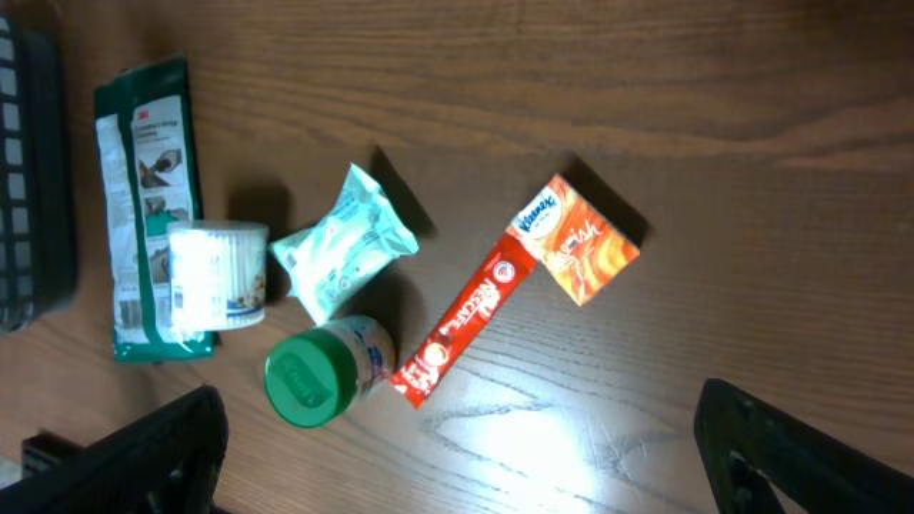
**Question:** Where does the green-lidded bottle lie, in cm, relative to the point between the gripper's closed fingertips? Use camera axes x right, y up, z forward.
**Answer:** (-8.1, -3.7, 21.6)

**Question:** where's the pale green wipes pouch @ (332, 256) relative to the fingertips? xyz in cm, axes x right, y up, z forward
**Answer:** (-9.5, 3.4, 27.0)

